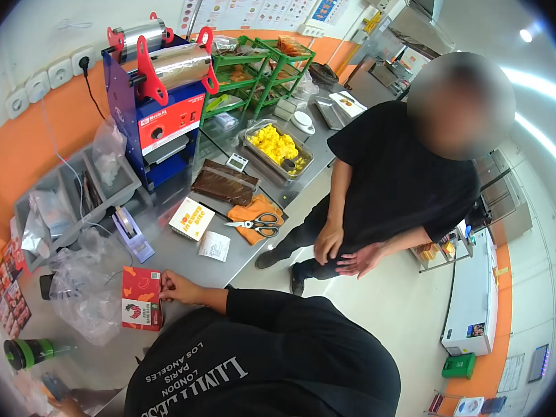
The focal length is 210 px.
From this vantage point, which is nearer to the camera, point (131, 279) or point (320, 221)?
point (131, 279)

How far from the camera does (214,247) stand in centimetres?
62.4

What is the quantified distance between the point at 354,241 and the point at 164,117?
72.0 centimetres

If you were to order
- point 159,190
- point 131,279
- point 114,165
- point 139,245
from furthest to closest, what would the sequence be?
point 159,190 > point 114,165 > point 139,245 > point 131,279

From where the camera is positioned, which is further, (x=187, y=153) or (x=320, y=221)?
(x=320, y=221)

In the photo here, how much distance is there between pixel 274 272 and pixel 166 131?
131.2 cm

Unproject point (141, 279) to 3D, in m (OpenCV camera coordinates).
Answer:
(-0.364, 0.189, 0.461)

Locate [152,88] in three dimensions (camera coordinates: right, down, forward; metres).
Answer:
(-0.233, -0.230, 0.303)

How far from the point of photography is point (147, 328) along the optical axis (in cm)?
41.3

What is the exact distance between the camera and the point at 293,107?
1.080m

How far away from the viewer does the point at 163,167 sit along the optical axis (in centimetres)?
60.9

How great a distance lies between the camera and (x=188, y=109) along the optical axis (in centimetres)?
47.4

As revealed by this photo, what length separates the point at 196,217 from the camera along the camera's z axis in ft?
2.015

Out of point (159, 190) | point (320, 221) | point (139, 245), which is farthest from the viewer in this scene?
point (320, 221)

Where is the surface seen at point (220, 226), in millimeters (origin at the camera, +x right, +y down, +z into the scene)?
(-192, 59, 688)

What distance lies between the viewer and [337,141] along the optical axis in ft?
2.385

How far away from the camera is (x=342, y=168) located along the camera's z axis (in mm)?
774

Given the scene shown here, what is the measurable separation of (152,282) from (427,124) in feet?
2.765

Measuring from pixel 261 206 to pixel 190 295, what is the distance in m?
0.401

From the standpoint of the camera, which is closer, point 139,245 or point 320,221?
point 139,245

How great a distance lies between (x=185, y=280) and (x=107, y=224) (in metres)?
0.345

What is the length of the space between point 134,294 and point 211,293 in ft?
0.715

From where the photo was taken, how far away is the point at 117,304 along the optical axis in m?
0.406
